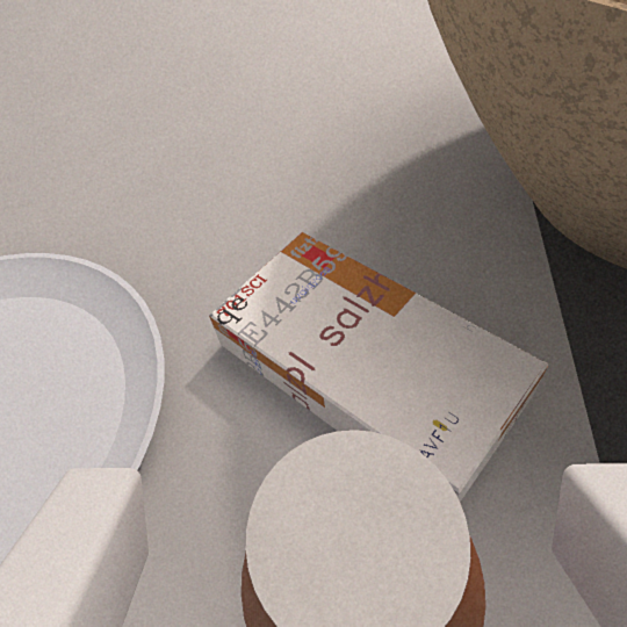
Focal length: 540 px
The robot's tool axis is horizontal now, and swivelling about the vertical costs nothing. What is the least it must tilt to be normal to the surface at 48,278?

around 60 deg

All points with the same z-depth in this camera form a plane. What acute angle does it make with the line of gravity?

around 53 deg

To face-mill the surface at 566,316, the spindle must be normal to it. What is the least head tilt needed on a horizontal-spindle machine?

around 87 deg

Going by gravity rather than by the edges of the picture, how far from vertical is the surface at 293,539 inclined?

around 90 deg

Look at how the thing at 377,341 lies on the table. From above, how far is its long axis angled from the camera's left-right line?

around 40 deg

